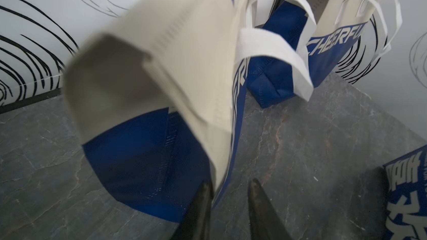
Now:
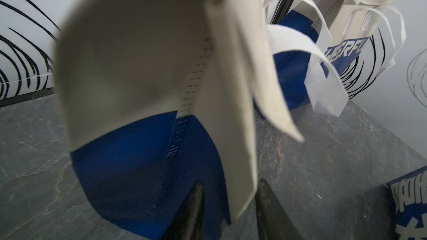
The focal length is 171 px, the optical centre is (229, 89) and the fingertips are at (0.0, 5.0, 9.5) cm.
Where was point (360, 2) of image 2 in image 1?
out of view
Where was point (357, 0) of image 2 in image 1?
out of view
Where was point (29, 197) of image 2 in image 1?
[54, 184]
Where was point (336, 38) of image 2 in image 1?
[326, 28]
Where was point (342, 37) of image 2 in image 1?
[336, 25]
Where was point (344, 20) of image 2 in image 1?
[335, 10]
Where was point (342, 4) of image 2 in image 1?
out of view
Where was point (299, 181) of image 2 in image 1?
[296, 165]
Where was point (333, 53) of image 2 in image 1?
[327, 42]
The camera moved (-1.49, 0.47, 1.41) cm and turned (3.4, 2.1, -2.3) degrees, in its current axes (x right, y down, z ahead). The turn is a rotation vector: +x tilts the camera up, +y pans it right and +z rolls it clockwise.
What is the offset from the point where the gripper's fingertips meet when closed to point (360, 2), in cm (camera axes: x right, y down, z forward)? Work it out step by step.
Same point in image 1: out of view, so can't triangulate
Depth by eye ≈ 22.5 cm
Right of the camera ≈ 17.4 cm
Down from the camera ≈ -10.8 cm
From the fingertips = (right, down, depth) − fingertips = (17.4, -10.8, 22.5) − (0.0, 5.0, 9.5) = (17.4, -15.8, 13.0) cm
If I closed now, would that point be between the fingertips? no
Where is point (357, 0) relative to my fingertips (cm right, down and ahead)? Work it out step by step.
Same point in image 1: out of view, so can't triangulate
Depth by eye ≈ 20.0 cm
Right of the camera ≈ 15.2 cm
Down from the camera ≈ -9.8 cm
From the fingertips = (right, down, depth) − fingertips = (15.2, -9.8, 20.0) − (0.0, 5.0, 9.5) = (15.2, -14.8, 10.5) cm
If I closed now, would that point be between the fingertips? no
